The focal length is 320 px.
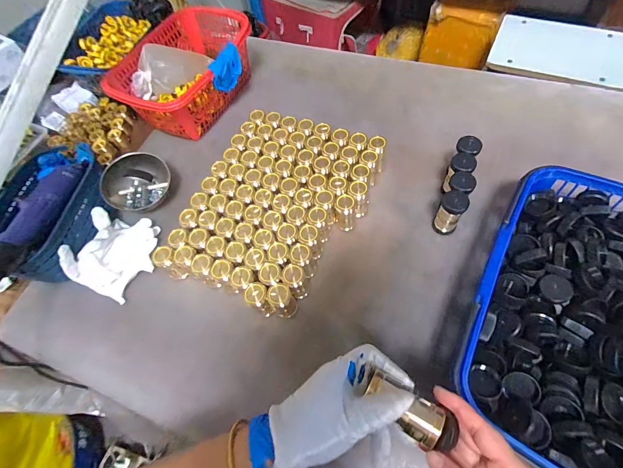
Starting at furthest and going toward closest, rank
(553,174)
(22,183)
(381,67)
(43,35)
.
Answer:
(381,67) → (22,183) → (43,35) → (553,174)

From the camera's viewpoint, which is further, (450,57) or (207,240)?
(450,57)

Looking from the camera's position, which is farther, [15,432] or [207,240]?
[15,432]

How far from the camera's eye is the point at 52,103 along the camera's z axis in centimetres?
73.0

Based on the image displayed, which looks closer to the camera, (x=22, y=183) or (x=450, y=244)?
(x=450, y=244)

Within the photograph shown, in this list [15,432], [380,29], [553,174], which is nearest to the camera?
[553,174]

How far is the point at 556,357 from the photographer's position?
1.140 ft

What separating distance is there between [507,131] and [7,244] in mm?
801

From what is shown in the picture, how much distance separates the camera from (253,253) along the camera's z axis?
448 millimetres

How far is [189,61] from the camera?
623 mm

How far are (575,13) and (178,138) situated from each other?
1.527m

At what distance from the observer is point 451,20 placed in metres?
1.108

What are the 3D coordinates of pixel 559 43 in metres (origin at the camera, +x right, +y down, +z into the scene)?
(0.696, -0.535, 0.865)

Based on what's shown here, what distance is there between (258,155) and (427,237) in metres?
0.308

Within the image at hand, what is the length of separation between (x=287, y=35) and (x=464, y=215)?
49.93 inches

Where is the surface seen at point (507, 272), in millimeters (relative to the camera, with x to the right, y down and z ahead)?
(239, 46, 385)

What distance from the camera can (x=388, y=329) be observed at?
1.478 feet

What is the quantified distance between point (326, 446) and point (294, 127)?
1.529 ft

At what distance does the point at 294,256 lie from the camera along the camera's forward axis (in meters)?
0.451

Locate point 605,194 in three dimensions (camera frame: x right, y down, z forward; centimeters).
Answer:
(38.4, -5.2, 40.6)

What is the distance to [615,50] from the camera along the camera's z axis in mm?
826

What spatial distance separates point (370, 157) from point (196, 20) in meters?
0.527

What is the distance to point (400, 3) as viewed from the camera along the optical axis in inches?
56.49
